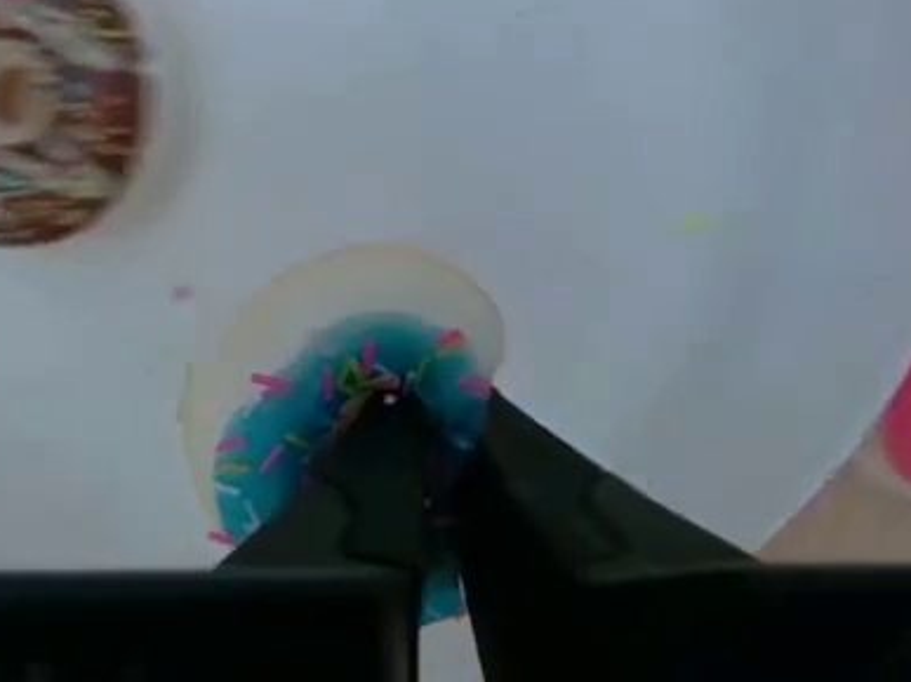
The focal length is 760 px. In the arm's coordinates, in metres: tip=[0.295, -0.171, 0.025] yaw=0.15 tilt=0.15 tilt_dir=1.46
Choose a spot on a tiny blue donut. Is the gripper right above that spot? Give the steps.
Tiny blue donut: pixel (328, 400)
Where the gripper would land: (403, 341)
Gap right in the image ≈ -0.014 m
Gap up in the image ≈ 0.003 m
Image right, in the arm's axes = (cos(yaw), sin(yaw)) = (cos(0.15), sin(0.15)) = (0.989, 0.149)
Image up, in the arm's axes = (-sin(yaw), cos(yaw)) = (-0.149, 0.989)
Move = gap right × image right + gap up × image up = -0.014 × (0.989, 0.149) + 0.003 × (-0.149, 0.989) = (-0.014, 0.001) m
New position = tip + move = (0.295, -0.171) + (-0.014, 0.001) = (0.281, -0.170) m
Length of the move = √((-0.014)² + 0.001²) = 0.014 m
Lined up (within 0.02 m)? 0.014 < 0.02, so yes
